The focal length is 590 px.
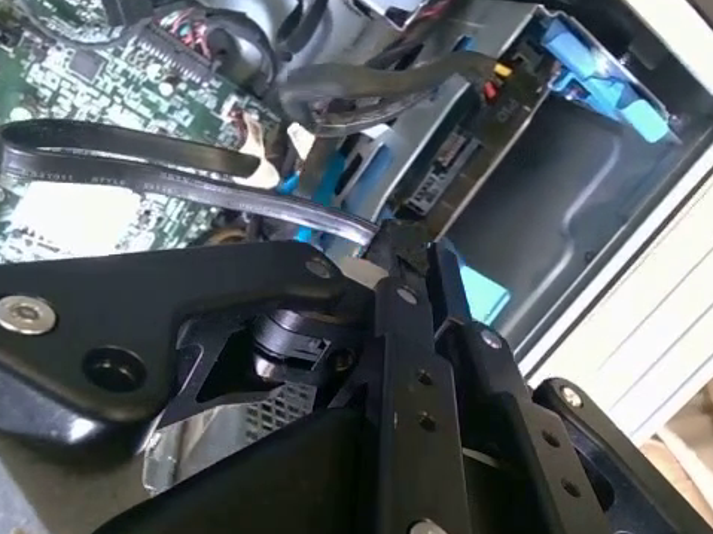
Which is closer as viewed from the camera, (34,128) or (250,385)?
(250,385)

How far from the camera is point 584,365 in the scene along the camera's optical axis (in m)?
0.422

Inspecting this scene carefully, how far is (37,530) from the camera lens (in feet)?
0.199

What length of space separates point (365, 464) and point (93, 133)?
10.3cm

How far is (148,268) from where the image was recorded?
0.294 feet

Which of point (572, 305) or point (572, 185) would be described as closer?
point (572, 305)

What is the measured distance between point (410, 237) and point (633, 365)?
13.99 inches

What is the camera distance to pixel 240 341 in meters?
0.106

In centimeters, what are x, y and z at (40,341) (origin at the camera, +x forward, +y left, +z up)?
(6.9, 3.6, -0.9)

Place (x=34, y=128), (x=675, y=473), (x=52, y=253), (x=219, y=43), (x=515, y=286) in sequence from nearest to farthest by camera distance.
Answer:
(x=34, y=128)
(x=515, y=286)
(x=219, y=43)
(x=52, y=253)
(x=675, y=473)

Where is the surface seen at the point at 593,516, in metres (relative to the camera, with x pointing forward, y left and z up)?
(0.075, -0.031, -0.033)

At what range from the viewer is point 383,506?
6.5 cm

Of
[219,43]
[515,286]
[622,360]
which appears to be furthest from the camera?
[622,360]

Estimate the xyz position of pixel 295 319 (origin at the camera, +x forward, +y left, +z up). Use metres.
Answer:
(0.104, 0.011, -0.009)

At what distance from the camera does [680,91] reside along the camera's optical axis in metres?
0.169

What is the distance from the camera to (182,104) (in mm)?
286

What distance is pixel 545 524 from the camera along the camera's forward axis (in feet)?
0.235

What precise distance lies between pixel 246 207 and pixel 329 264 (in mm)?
41

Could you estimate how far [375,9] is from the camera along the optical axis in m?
0.207

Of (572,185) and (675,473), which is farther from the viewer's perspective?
(675,473)

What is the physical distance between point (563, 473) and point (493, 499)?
0.011 m

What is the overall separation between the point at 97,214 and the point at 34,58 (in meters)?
0.073

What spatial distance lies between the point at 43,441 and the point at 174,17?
0.796 ft
